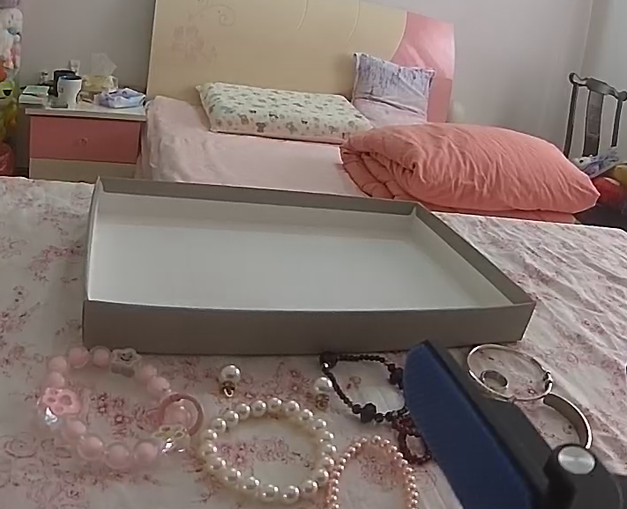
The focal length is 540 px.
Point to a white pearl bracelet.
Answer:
(267,453)

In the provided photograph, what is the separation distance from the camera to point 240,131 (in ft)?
6.27

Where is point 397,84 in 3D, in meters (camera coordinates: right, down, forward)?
(0.404, -0.756, 2.371)

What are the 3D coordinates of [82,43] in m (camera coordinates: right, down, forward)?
(-0.953, -0.896, 2.016)

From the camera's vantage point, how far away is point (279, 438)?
0.27 metres

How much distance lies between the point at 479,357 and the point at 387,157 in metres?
1.21

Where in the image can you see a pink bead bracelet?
(115, 408)

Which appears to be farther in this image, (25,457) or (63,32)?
(63,32)

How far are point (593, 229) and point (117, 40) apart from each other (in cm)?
201.3

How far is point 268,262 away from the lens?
44.1cm

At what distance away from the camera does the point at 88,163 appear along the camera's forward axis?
75.59 inches

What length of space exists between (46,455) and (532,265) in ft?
1.63

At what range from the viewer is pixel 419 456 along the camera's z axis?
0.909 ft

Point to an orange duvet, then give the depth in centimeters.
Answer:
[466, 161], 142.0 centimeters

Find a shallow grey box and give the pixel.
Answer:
(299,324)

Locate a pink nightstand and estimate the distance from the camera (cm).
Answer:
(83, 139), 187.1 cm

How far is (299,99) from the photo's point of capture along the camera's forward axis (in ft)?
7.22

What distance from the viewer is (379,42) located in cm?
239.8

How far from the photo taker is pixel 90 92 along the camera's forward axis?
1.95 m

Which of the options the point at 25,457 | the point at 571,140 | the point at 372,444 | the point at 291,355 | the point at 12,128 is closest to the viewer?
the point at 25,457

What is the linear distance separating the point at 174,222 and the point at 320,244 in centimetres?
13.2

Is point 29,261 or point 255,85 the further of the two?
point 255,85

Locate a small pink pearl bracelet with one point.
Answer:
(369,496)
